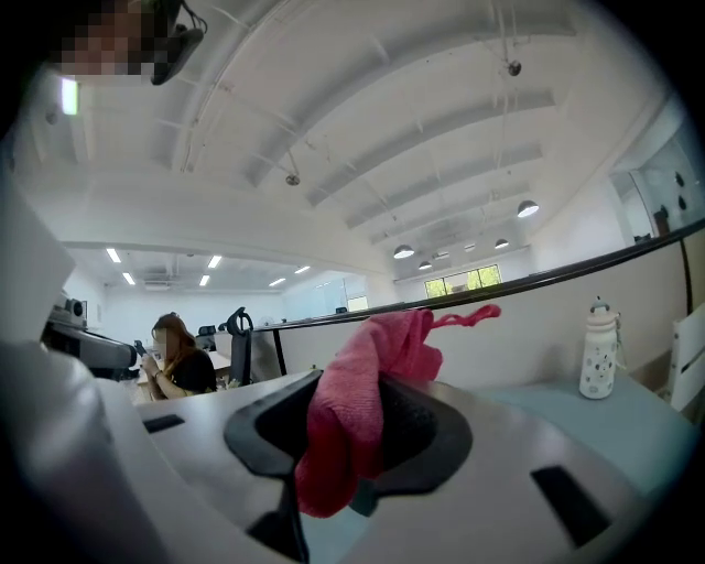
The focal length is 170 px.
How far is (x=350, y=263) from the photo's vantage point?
4.642 metres

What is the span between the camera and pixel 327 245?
3.973 m

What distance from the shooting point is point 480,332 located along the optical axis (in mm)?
345

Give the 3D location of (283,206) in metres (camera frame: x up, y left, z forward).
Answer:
(1.645, 1.380, 3.029)

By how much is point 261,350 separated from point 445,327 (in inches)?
41.71

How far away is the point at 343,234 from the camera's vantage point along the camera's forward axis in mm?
4547

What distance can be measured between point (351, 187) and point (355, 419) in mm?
4048

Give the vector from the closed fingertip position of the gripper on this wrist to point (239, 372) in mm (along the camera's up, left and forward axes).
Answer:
(-398, 586, 617)

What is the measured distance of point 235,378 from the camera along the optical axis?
0.767 meters

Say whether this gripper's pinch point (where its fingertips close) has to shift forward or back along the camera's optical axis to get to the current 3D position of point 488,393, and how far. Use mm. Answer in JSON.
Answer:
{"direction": "forward", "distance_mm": 204}

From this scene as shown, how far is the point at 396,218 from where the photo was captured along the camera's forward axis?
437.4cm

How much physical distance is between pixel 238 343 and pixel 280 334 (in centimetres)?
29.2

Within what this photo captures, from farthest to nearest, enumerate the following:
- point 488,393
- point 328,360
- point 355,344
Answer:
point 328,360 > point 488,393 > point 355,344

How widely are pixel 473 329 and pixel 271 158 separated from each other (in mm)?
3187

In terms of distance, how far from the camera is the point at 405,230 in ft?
16.430

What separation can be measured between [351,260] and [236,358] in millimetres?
4122

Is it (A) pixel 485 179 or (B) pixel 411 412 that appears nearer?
(B) pixel 411 412

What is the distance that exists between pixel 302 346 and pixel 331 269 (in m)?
3.633

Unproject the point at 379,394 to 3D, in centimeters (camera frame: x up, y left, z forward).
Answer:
(-5.7, -1.5, 7.9)

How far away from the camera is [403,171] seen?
3090 millimetres

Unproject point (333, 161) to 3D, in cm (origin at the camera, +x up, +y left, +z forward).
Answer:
(231.6, 34.1, 260.3)

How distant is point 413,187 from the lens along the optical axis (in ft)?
12.042

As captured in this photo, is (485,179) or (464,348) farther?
(485,179)

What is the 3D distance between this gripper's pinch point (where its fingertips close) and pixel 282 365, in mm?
902

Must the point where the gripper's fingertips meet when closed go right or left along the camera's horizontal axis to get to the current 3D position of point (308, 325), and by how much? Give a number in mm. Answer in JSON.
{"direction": "left", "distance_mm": 181}

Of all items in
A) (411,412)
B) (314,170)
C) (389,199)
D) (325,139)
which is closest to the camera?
(411,412)

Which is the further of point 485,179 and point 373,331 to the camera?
point 485,179
